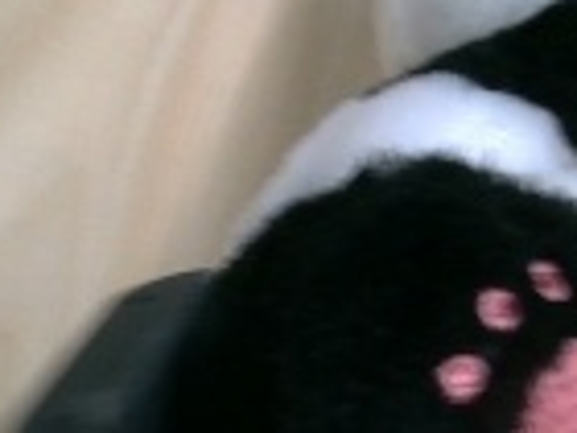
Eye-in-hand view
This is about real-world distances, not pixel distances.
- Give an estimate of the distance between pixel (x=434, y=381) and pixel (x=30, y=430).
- I'd say 4 cm.
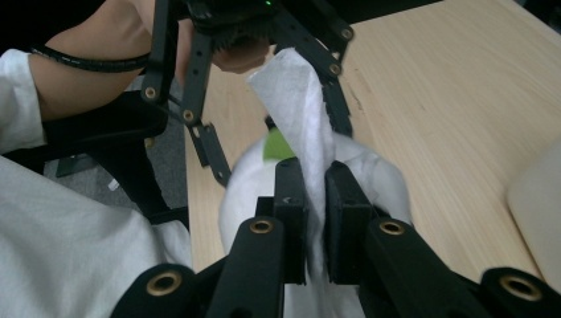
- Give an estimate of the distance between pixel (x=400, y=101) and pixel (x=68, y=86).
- I'd say 44 cm.
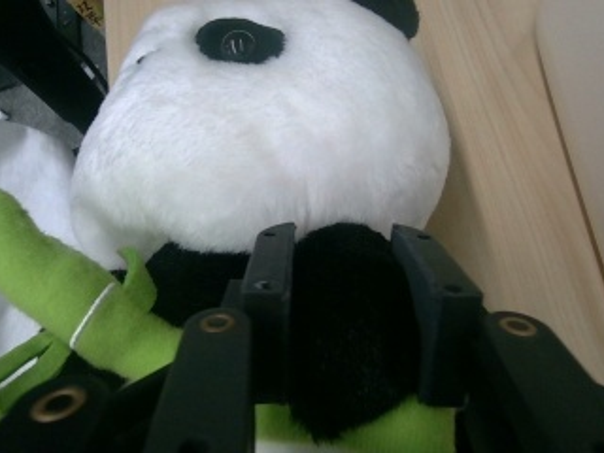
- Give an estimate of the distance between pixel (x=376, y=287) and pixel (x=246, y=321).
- I'd say 3 cm.
